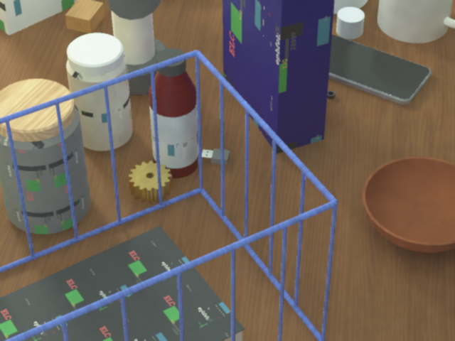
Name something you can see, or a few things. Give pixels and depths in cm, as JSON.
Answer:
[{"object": "phone", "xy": [376, 71], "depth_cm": 128.8}, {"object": "cylinder", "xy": [350, 23], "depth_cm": 133.2}]

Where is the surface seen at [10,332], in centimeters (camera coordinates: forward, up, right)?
(97.8, -14.7, -19.6)

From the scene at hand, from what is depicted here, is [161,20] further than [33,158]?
Yes

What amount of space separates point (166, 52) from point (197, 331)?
0.289m

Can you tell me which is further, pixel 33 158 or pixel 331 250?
pixel 33 158

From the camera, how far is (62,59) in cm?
132.1

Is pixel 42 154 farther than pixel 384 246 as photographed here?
No

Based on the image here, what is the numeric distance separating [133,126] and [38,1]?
0.804 ft

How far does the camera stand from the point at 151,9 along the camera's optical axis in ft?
3.929

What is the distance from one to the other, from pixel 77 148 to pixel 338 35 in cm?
43.6

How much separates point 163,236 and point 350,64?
1.212ft

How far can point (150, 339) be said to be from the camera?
0.971 meters

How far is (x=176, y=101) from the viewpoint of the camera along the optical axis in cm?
109.7

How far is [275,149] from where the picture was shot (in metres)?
0.945

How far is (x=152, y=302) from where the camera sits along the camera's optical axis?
1.003 metres

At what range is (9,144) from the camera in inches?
40.30

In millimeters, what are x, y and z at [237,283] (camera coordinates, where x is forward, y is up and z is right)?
(1059, -110, 10)

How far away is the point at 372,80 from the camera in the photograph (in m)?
1.275
